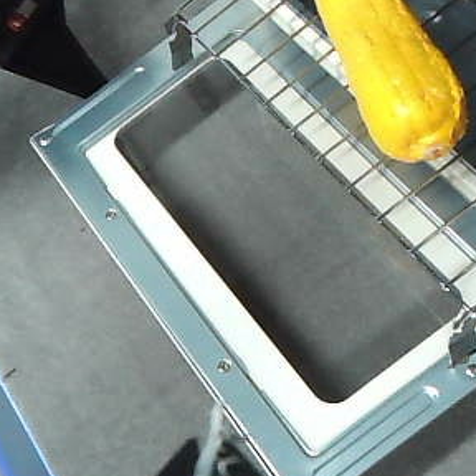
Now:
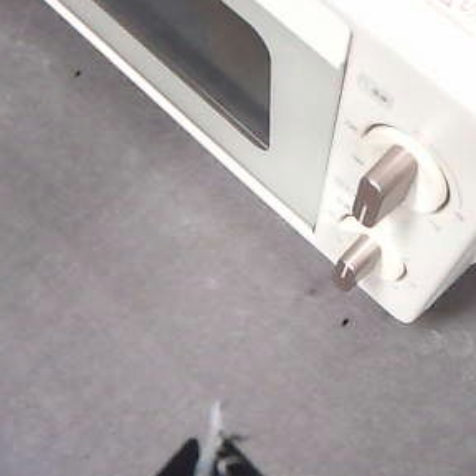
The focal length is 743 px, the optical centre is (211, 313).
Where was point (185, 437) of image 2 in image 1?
out of view
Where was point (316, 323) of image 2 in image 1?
out of view
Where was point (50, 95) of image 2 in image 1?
[304, 158]
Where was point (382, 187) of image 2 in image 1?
out of view
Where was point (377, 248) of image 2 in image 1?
out of view
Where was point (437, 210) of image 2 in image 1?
out of view
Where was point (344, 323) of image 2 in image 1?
out of view
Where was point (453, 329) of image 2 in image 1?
out of view
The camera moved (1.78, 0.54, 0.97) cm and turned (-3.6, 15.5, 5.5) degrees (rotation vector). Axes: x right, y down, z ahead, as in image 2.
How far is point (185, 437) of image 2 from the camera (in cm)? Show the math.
Match in image 1: out of view, so can't triangulate
Depth by eye ≈ 37.9 cm
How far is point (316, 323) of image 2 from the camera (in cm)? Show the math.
Match in image 1: out of view, so can't triangulate
Depth by eye ≈ 39.0 cm
